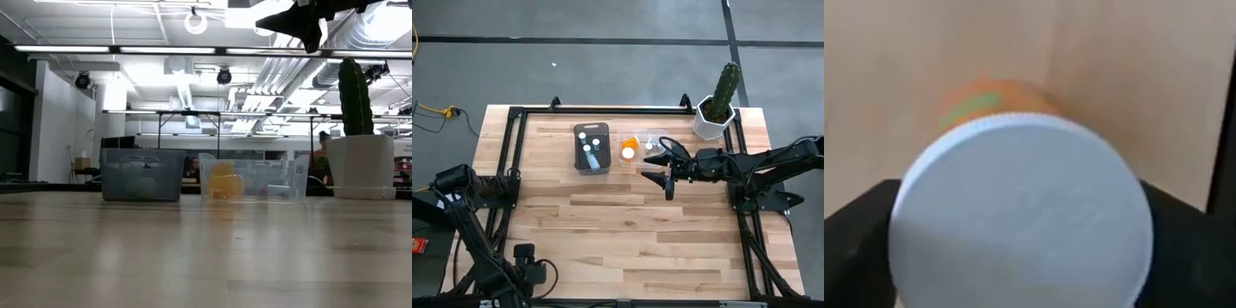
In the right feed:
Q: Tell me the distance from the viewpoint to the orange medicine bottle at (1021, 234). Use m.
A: around 0.087 meters
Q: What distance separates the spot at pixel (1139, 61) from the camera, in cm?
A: around 15.6 centimeters
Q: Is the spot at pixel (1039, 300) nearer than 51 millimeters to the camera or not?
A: no
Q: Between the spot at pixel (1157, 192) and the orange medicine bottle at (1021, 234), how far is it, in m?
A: around 0.031 meters
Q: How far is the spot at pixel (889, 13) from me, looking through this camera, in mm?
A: around 142 millimeters
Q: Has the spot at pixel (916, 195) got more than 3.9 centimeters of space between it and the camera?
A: yes
